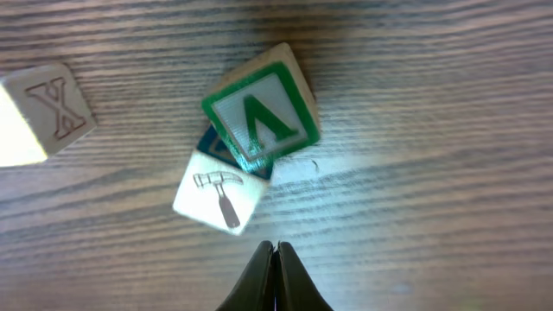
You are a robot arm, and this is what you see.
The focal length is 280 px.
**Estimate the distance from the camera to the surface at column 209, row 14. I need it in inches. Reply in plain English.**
4in, roughly.

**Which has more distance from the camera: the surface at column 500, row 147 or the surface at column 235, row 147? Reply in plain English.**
Farther: the surface at column 500, row 147

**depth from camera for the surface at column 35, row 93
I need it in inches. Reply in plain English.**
4in, roughly.

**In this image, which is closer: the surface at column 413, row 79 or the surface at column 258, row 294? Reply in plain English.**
The surface at column 258, row 294 sits closer.

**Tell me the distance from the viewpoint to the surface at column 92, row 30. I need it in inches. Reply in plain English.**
Close to 4in.

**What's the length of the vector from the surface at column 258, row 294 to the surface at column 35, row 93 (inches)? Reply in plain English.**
Approximately 4in.

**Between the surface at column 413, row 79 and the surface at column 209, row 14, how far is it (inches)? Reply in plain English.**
3in or so.

